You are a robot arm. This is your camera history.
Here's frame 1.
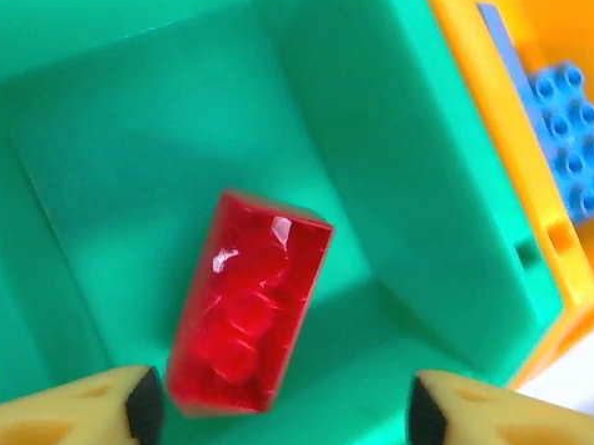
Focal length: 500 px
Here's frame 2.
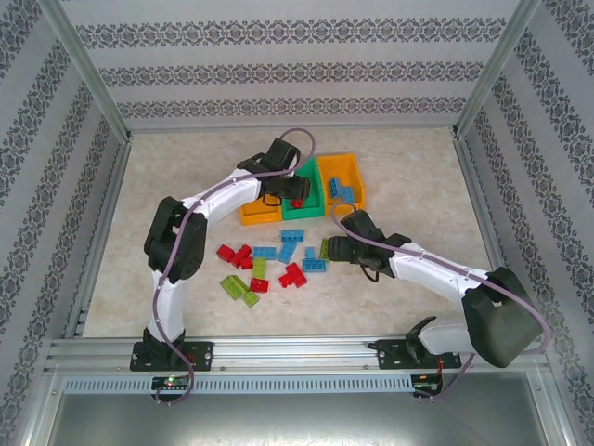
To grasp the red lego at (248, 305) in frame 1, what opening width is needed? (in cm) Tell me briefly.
About 3.3 centimeters across.
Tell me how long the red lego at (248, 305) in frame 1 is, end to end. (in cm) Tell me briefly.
6.1 centimeters end to end.
